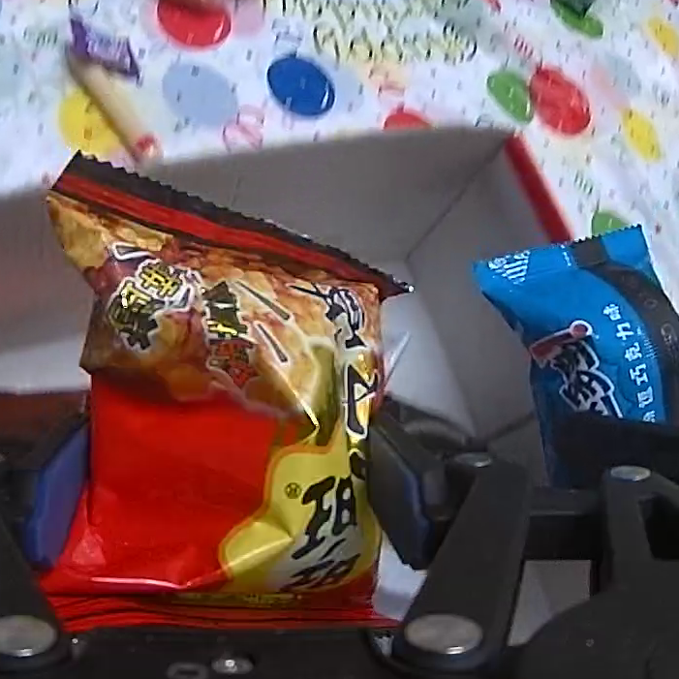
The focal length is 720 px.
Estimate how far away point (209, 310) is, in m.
0.130
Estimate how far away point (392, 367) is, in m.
0.331
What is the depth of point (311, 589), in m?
0.125
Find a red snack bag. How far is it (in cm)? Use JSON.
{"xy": [230, 354], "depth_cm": 12.8}
